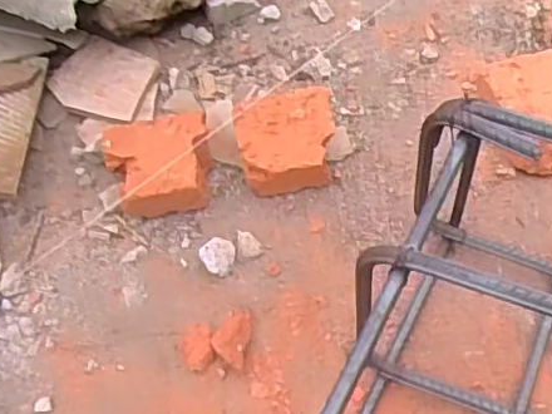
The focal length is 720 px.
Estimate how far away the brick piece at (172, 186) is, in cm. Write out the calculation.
Edge pixels: (106, 167), (207, 147)
Real size ≈ 8.8 cm
Size in the image = √((207 - 106)² + (167 - 147)²) = 103 px
Depth = focal length · real size / size in the image = 720 · 8.8 / 103 = 61.5 cm
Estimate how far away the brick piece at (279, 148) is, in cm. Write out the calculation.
Edge pixels: (284, 91), (284, 193)
Real size ≈ 8.9 cm
Size in the image = 193 - 91 = 102 px
Depth = focal length · real size / size in the image = 720 · 8.9 / 102 = 62.8 cm
